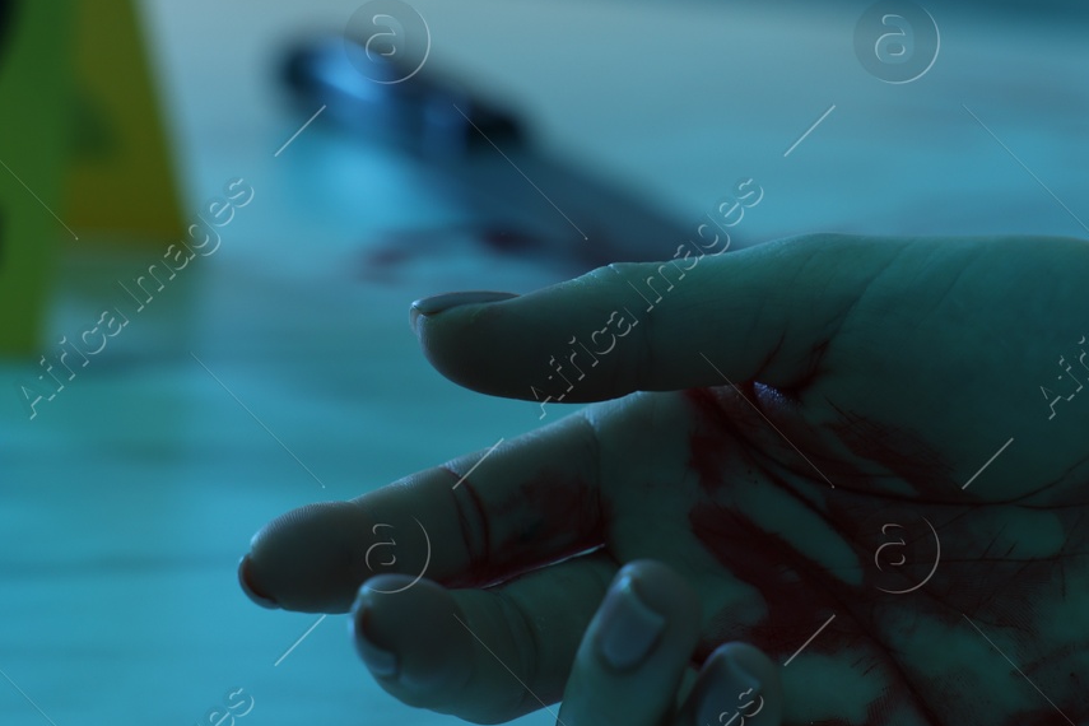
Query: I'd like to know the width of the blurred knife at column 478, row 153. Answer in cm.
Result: 3.5
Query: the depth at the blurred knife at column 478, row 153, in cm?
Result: 101.7
